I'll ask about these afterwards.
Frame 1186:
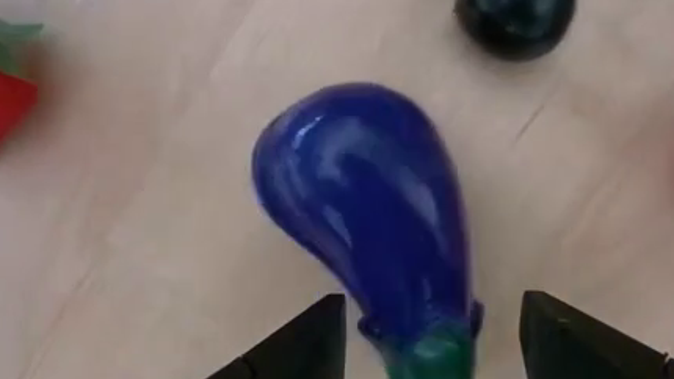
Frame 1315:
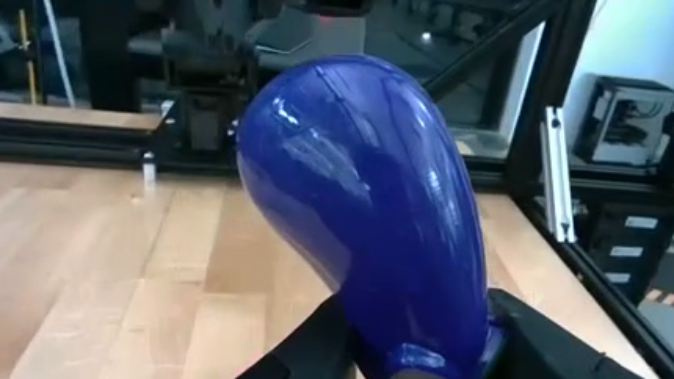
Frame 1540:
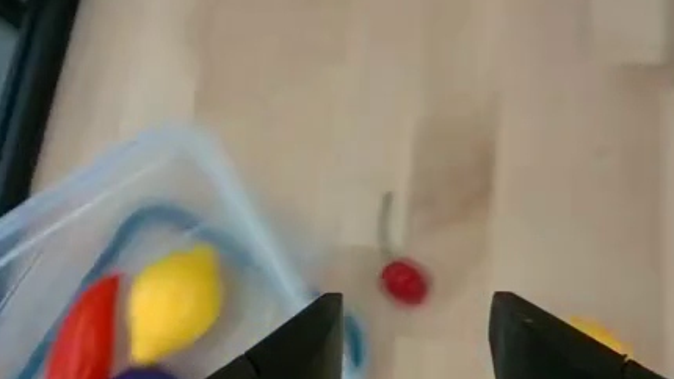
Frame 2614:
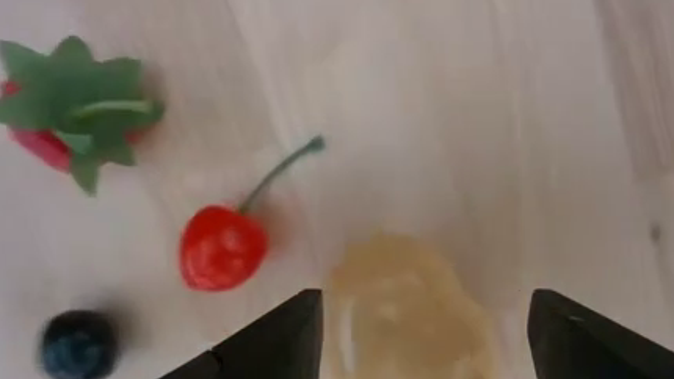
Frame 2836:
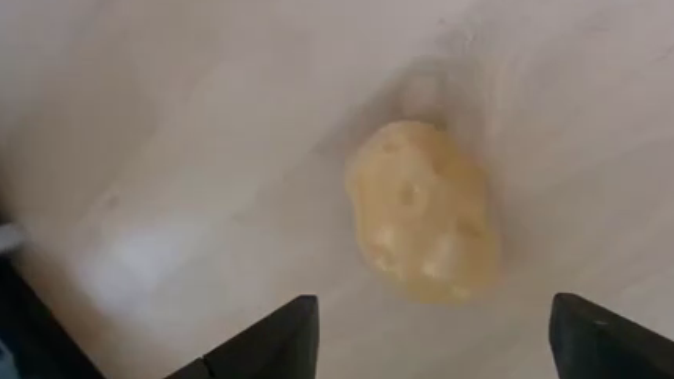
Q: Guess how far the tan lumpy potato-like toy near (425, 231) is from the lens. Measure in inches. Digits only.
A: 5.6
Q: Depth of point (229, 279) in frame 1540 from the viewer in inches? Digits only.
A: 11.3
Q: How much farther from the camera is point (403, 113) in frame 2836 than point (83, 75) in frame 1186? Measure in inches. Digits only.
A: 1.4
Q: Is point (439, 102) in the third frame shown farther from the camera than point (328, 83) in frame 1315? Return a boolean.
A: True
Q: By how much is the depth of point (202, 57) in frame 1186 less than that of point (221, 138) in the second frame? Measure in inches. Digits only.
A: 16.7
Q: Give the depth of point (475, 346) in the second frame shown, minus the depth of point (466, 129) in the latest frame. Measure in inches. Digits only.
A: -3.1
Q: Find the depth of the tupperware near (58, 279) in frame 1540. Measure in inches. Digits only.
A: 11.6
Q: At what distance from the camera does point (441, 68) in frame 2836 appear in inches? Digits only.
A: 6.3
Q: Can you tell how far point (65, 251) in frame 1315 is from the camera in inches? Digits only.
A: 15.9
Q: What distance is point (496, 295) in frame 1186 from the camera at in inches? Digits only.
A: 4.8
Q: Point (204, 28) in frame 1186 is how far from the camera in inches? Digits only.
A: 5.1
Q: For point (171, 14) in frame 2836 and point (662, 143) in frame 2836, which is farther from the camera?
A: point (171, 14) in frame 2836
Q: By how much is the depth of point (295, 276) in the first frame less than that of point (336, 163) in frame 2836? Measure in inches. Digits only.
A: 2.1
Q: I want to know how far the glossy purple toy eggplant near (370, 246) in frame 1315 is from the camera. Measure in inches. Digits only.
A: 3.3
